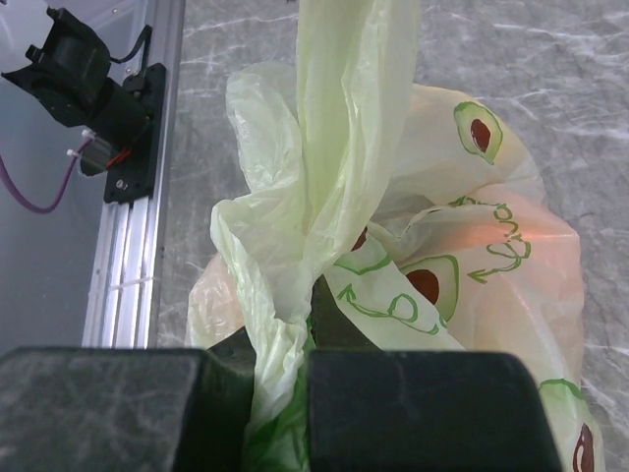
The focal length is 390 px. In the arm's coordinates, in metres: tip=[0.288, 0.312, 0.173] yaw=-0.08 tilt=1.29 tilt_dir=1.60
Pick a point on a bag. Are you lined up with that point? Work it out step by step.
Bag: at (462, 263)
Spot straight below the gripper: (308, 281)
Error right in the image ~ 0.056 m
Error up in the image ~ 0.020 m
Image right, in the arm's axes = (cos(yaw), sin(yaw)) = (cos(-0.08), sin(-0.08)) = (0.997, -0.080)
Image up, in the arm's axes = (-sin(yaw), cos(yaw)) = (0.080, 0.997)
Move = error right * image right + error up * image up = 0.056 * (0.997, -0.080) + 0.020 * (0.080, 0.997) = (0.057, 0.015) m
New position = tip + move = (0.288, 0.312) + (0.057, 0.015) = (0.345, 0.327) m
Length of the move = sqrt(0.057**2 + 0.015**2) = 0.059 m
Lined up (within 0.02 m)? 0.059 >= 0.02, so no
